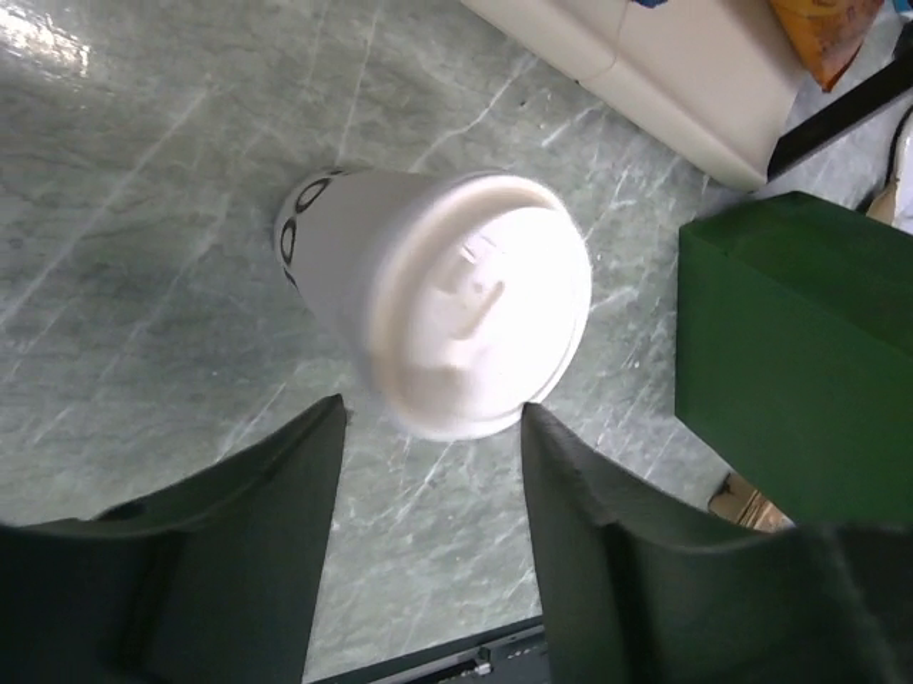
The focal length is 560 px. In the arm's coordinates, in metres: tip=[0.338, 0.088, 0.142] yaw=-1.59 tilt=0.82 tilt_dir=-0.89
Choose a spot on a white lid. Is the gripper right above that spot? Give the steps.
White lid: pixel (492, 319)
Where the gripper would land: (393, 386)
Gap right in the picture: about 0.028 m
Gap up in the picture: about 0.018 m
Picture right, in the arm's axes = (cos(yaw), sin(yaw)) = (cos(-1.59), sin(-1.59)) = (-0.019, -1.000)
Picture up, in the arm's axes = (-sin(yaw), cos(yaw)) = (1.000, -0.019)
Move = gap right * picture right + gap up * picture up = 0.028 * (-0.019, -1.000) + 0.018 * (1.000, -0.019) = (0.017, -0.028) m
Goal = tip + move = (0.338, 0.088) + (0.017, -0.028) = (0.355, 0.060) m
Length of the move = sqrt(0.017^2 + (-0.028)^2) = 0.033 m
Lined up (within 0.02 m)? 0.033 >= 0.02, so no
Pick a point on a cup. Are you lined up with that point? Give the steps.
Cup: pixel (451, 284)
Where the gripper would land: (393, 386)
Gap right in the picture: about 0.014 m
Gap up in the picture: about 0.030 m
Picture right, in the arm's axes = (cos(yaw), sin(yaw)) = (cos(-1.59), sin(-1.59)) = (-0.019, -1.000)
Picture up, in the arm's axes = (-sin(yaw), cos(yaw)) = (1.000, -0.019)
Move = gap right * picture right + gap up * picture up = 0.014 * (-0.019, -1.000) + 0.030 * (1.000, -0.019) = (0.030, -0.015) m
Goal = tip + move = (0.338, 0.088) + (0.030, -0.015) = (0.368, 0.073) m
Length of the move = sqrt(0.030^2 + (-0.015)^2) = 0.034 m
Lined up (within 0.02 m)? 0.034 >= 0.02, so no
